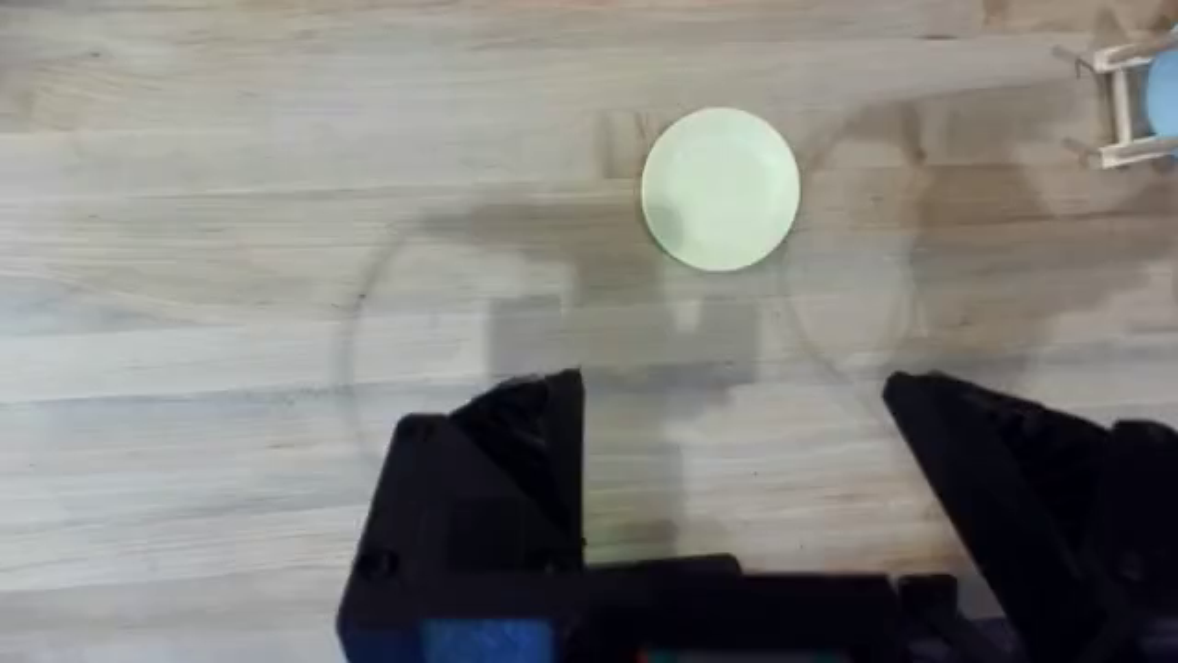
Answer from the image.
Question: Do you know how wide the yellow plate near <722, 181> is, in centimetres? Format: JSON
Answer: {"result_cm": 11.4}

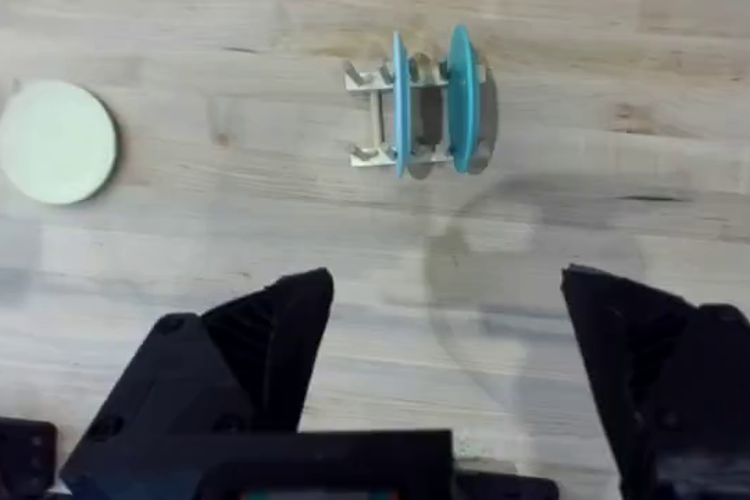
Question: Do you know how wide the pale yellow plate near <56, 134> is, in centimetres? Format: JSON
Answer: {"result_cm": 11.6}

